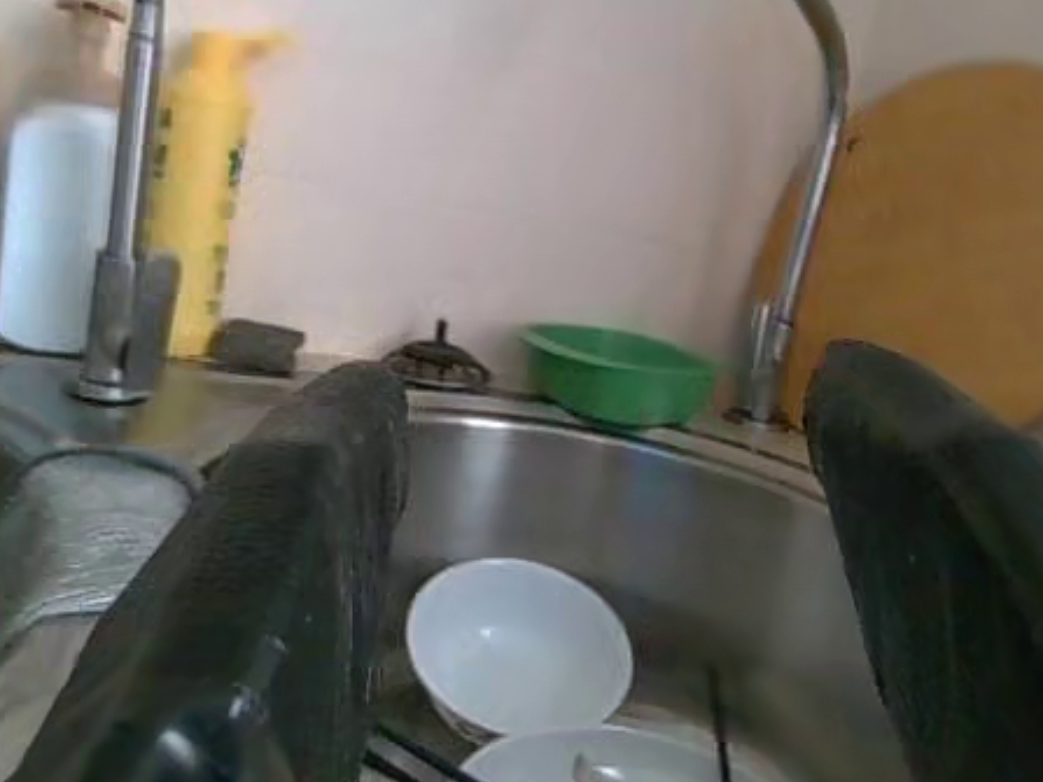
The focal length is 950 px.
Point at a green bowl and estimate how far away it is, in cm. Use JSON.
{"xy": [628, 379], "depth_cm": 60.3}
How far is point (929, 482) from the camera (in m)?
0.072
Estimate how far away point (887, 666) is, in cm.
8.2
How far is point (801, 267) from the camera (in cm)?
69.4
